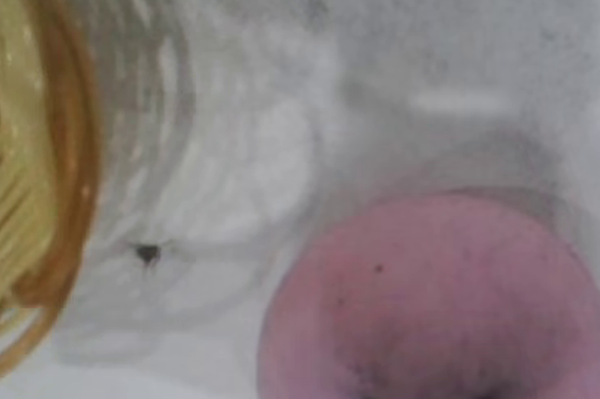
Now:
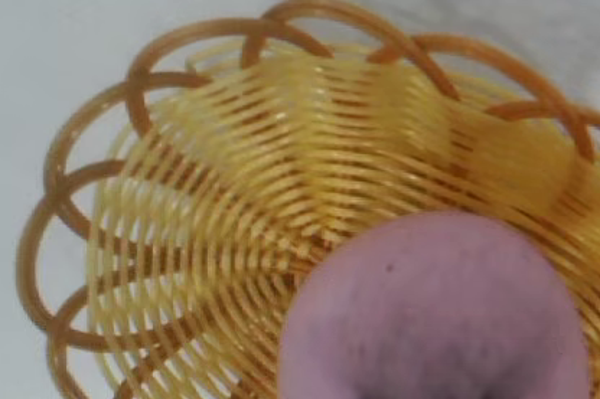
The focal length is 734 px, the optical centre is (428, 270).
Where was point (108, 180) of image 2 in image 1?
out of view
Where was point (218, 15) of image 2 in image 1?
out of view
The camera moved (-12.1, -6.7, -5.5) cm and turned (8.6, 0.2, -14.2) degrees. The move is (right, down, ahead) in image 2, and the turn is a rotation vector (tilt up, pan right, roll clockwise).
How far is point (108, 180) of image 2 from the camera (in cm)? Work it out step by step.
Match in image 1: out of view, so can't triangulate
Estimated depth ≈ 16.5 cm
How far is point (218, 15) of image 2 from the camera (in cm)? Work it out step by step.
Match in image 1: out of view, so can't triangulate
Estimated depth ≈ 18.5 cm
